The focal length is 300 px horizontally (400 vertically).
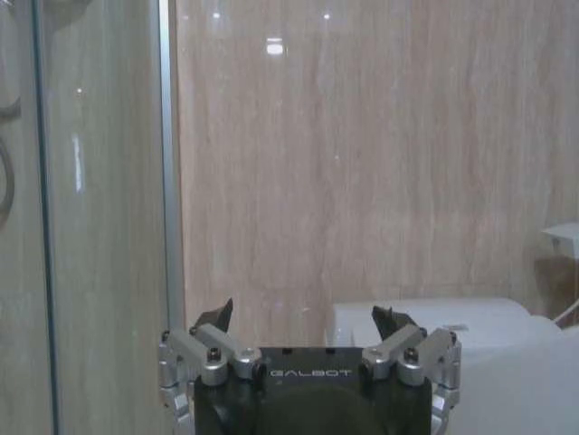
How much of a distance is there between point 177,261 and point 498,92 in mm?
895

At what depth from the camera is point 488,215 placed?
76.0cm

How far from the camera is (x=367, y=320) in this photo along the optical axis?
0.600 metres

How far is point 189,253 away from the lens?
759 millimetres

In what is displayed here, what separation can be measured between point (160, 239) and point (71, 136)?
310 millimetres

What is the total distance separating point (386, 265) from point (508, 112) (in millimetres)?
439

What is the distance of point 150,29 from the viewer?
0.737 meters

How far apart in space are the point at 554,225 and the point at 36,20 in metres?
1.371

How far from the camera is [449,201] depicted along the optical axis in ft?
2.504

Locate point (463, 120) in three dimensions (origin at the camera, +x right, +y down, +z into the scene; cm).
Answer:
(45.6, -20.4, 76.2)

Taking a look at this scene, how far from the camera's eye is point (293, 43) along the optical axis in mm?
762

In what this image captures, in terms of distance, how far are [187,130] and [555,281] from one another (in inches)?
39.07

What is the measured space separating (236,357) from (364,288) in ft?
2.241

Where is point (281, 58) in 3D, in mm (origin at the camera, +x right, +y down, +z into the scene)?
(-19, -324, 763)

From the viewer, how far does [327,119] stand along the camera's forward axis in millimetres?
765

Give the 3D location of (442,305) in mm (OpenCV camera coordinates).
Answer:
(326, 128, 622)

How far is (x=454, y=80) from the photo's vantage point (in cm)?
76.2

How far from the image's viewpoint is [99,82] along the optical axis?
2.451ft
